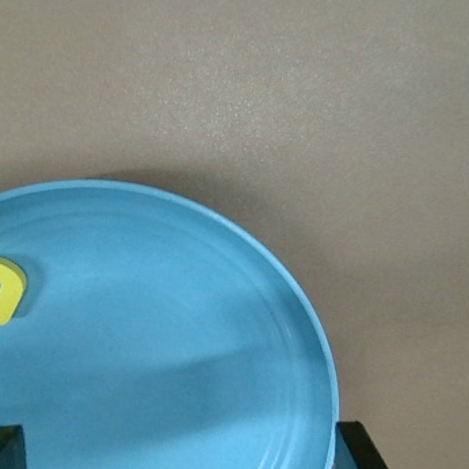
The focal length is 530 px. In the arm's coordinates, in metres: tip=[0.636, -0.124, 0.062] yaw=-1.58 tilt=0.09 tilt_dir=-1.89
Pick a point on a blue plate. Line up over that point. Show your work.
Blue plate: at (160, 362)
Where the gripper would land: (176, 357)
Offset right in the image ~ -0.007 m
Offset up in the image ~ -0.002 m
Image right, in the arm's axes = (cos(yaw), sin(yaw)) = (cos(-1.58), sin(-1.58)) = (-0.009, -1.000)
Image up, in the arm's axes = (-sin(yaw), cos(yaw)) = (1.000, -0.009)
Move = offset right * image right + offset up * image up = -0.007 * (-0.009, -1.000) + (-0.002) * (1.000, -0.009) = (-0.002, 0.007) m
Target = tip + move = (0.636, -0.124) + (-0.002, 0.007) = (0.634, -0.117) m
Distance to move = sqrt((-0.002)**2 + 0.007**2) = 0.007 m
Lined up before moving (within 0.02 m)? 0.007 < 0.02, so yes
